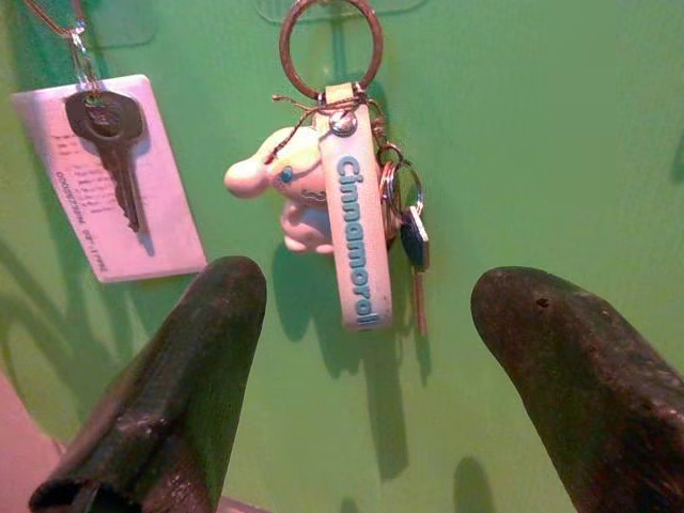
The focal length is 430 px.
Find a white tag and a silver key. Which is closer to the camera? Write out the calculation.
White tag: at (350, 165), depth ≈ 10.2 cm
Silver key: at (110, 120), depth ≈ 14.1 cm
Depths: 10.2 < 14.1
Answer: white tag
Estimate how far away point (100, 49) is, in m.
0.13
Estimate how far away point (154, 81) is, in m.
0.13
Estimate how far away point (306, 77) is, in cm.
11.5
